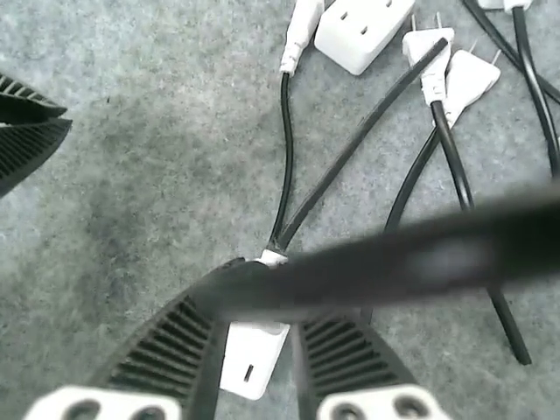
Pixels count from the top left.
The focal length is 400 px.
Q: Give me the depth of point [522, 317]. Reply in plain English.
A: The distance from the camera to point [522, 317] is 18.0 cm.
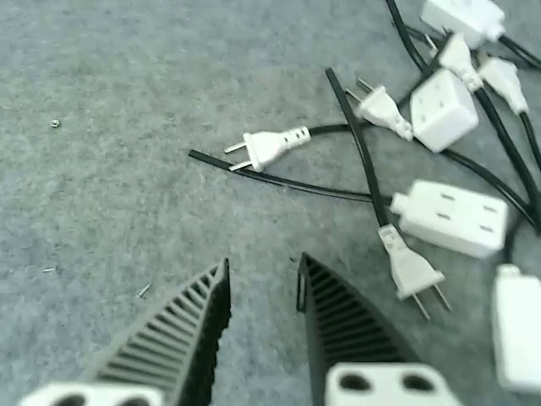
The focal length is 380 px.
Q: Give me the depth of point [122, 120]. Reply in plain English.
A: The distance from the camera to point [122, 120] is 22.8 cm.
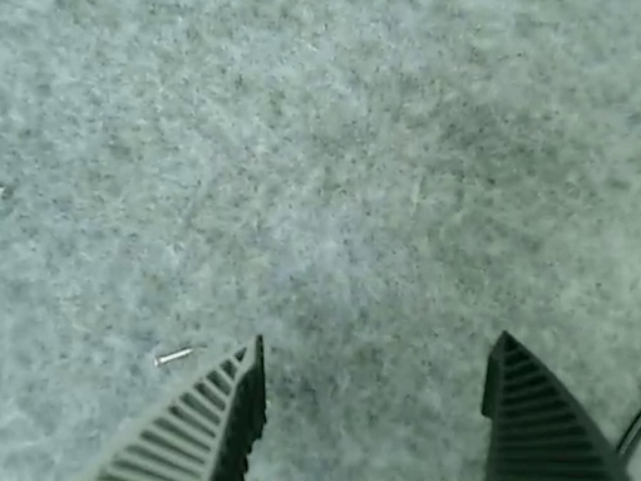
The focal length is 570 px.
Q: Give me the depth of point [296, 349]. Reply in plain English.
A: The distance from the camera to point [296, 349] is 12.9 cm.
